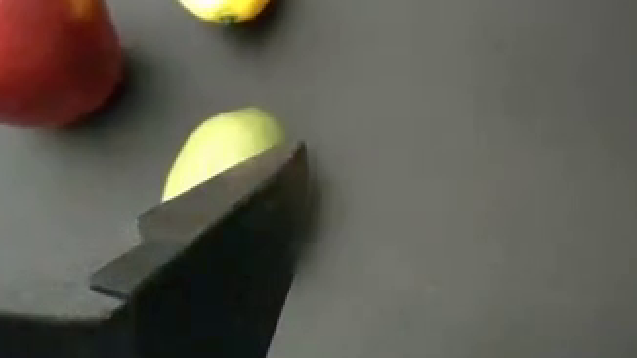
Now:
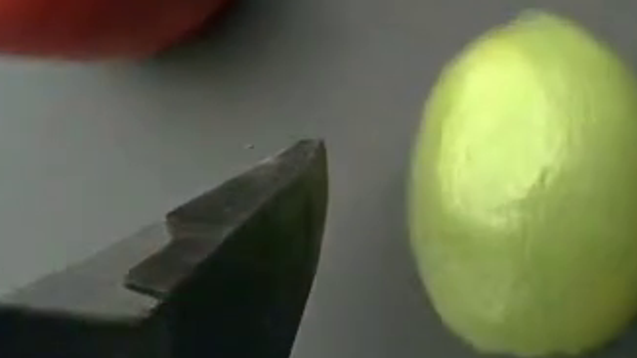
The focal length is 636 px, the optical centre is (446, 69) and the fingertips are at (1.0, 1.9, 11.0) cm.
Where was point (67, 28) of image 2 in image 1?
[17, 105]
